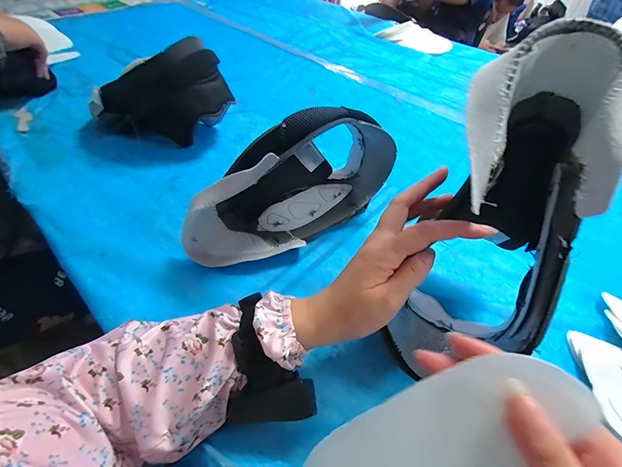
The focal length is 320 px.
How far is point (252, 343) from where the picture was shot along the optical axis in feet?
0.831

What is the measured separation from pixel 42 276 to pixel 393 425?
2.245ft

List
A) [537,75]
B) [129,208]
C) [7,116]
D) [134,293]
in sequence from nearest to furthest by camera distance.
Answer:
[537,75], [134,293], [129,208], [7,116]

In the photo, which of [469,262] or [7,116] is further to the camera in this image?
[7,116]

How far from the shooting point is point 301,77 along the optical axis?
770mm

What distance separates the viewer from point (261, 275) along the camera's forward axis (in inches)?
15.19

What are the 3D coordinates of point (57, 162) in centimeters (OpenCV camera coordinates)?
(-41.1, -11.6, 51.8)

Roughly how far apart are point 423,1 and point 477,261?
4.281 ft

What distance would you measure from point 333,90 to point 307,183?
14.05 inches

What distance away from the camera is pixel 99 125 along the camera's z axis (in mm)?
579

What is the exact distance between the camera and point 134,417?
23.7cm

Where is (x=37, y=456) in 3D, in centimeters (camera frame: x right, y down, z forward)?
(-17.3, 14.1, 20.2)

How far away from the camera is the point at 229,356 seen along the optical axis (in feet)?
0.828

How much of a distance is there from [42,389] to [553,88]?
17.14 inches

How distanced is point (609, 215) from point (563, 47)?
1.287ft

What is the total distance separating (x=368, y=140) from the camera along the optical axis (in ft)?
1.495

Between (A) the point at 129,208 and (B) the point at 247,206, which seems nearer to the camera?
(B) the point at 247,206

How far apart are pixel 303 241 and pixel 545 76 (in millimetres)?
280

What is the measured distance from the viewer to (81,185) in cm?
48.6

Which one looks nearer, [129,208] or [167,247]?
[167,247]

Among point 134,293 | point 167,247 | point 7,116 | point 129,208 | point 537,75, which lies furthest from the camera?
point 7,116

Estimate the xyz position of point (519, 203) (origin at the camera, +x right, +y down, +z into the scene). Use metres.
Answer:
(0.198, -0.028, 0.304)

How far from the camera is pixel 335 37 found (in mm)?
965
